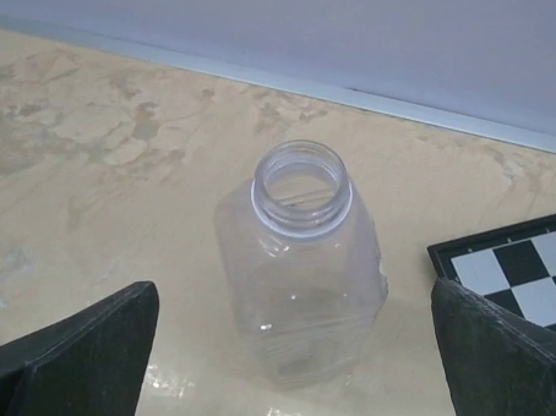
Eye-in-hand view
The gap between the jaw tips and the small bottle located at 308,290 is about 6.5 centimetres.
